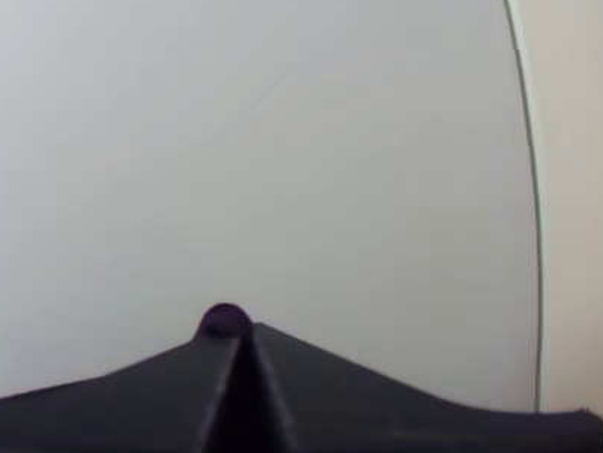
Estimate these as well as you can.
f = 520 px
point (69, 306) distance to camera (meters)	0.462
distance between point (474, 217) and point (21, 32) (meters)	0.547
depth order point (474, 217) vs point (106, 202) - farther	point (474, 217)
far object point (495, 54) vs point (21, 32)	point (495, 54)
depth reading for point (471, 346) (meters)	0.651
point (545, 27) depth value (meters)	0.601
